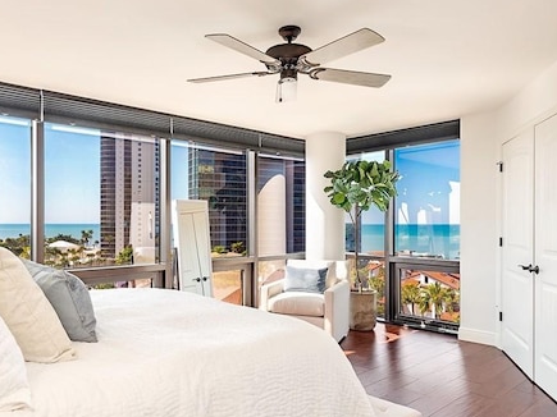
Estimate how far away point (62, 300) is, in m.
1.705
